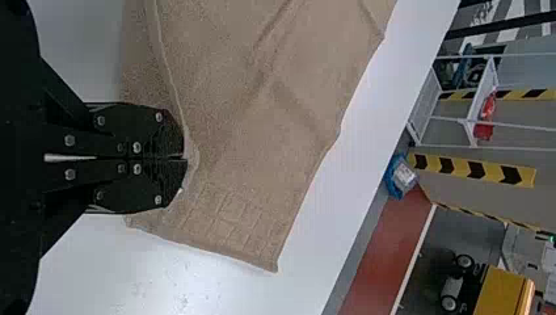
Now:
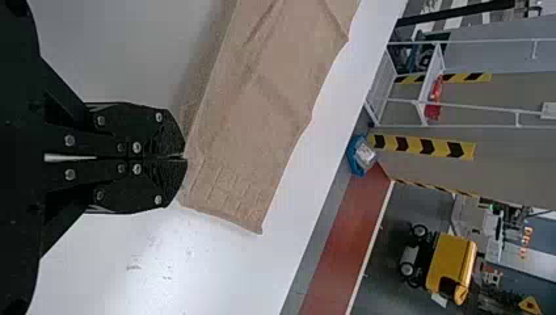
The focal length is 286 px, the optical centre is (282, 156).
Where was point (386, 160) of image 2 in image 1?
[427, 182]
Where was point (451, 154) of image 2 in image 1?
[506, 179]
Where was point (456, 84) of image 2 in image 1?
[513, 102]
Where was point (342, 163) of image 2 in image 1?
[380, 186]
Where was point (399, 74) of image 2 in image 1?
[444, 90]
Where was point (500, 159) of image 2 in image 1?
out of view
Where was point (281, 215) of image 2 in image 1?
[302, 255]
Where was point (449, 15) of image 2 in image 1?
[502, 26]
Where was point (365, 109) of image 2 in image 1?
[406, 127]
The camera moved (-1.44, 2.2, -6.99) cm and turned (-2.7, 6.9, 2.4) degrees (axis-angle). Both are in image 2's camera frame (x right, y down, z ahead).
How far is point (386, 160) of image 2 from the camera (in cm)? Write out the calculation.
In image 1: (427, 182)
Lens distortion: small
Corrected for the turn = (427, 182) rotated by (2.7, -6.9, -2.4) degrees = (386, 162)
Parallax in y = 162 − 160 = 2 px, too small to triangulate
Depth by eye ≈ 260.4 cm
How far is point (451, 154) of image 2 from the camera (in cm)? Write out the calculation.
In image 1: (506, 179)
Lens distortion: small
Corrected for the turn = (506, 179) rotated by (2.7, -6.9, -2.4) degrees = (455, 156)
Parallax in x = 455 − 451 = 4 px, too small to triangulate
Depth by eye ≈ 203.4 cm
